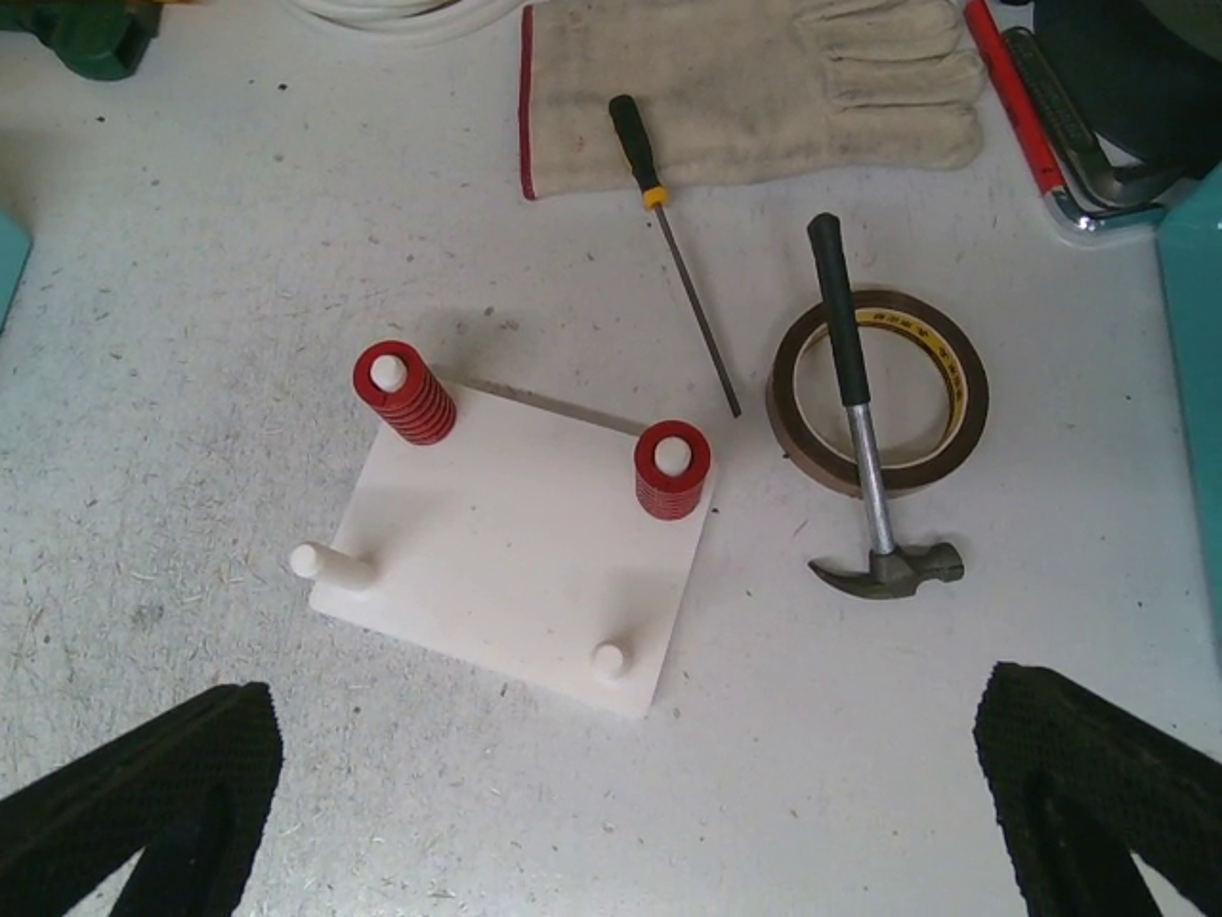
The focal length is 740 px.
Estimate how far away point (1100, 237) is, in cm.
38.0
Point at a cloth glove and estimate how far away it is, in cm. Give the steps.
Location: (764, 86)
Edge pixels: (529, 100), (982, 70)
Apparent span = √((982 − 529)² + (100 − 70)²) = 454 px
True span ≈ 24.2 cm
Distance from the camera = focal length × true span ÷ apparent span = 740 × 24.2 ÷ 454 = 39.4 cm
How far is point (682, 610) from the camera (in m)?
0.34
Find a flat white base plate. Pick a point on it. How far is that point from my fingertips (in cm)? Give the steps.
Where the fingertips would meet: at (612, 711), depth ≈ 9.6 cm
Flat white base plate: at (518, 554), depth ≈ 33.5 cm
Ahead = object depth − fingertip depth = 33.5 − 9.6 = 23.9 cm
Right of the fingertips ≈ -4.0 cm
Down from the fingertips ≈ 1.2 cm
Distance = √(ahead² + right² + down²) = √(23.9² + (-4.0)² + 1.2²) = 24.3 cm
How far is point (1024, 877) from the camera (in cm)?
8.4
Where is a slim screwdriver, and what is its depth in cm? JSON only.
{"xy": [638, 148], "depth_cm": 37.4}
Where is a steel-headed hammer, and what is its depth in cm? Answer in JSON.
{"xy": [860, 423], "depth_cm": 31.8}
